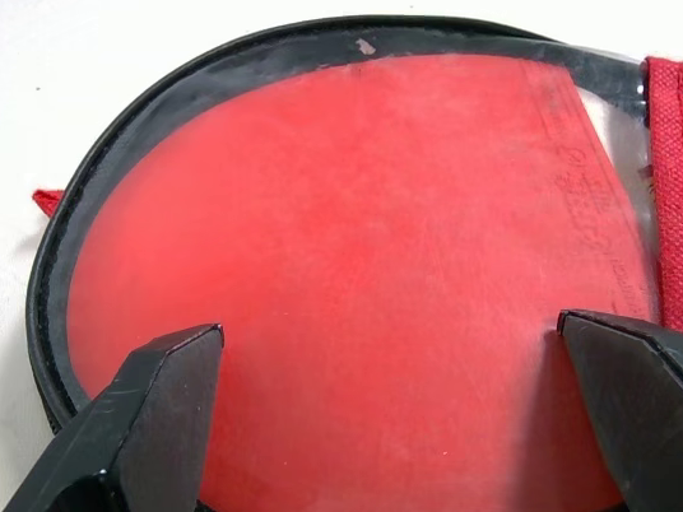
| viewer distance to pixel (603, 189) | 5.0 in |
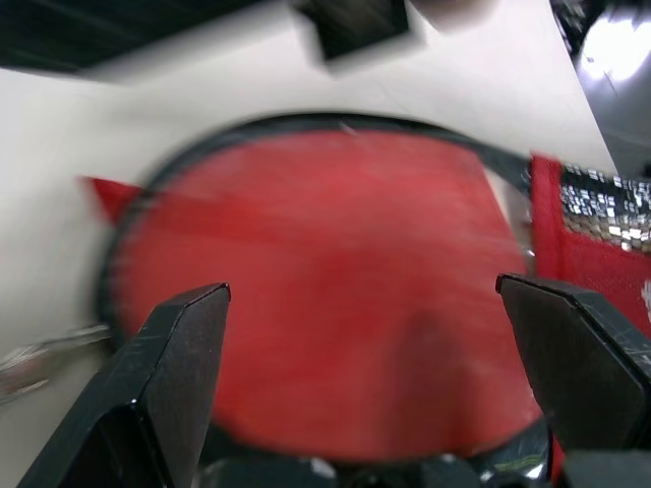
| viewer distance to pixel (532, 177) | 7.7 in |
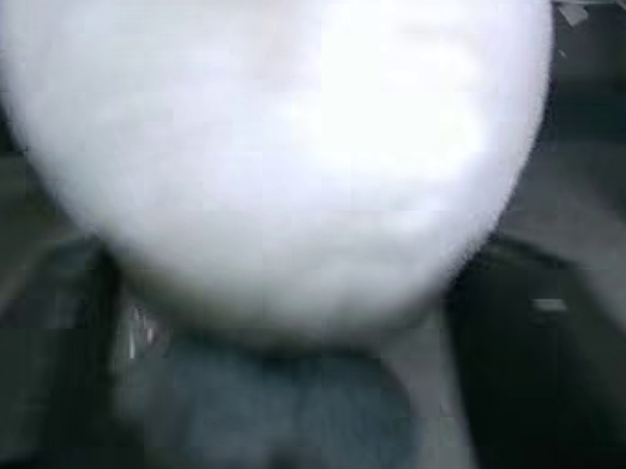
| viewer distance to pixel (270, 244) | 3.1 in |
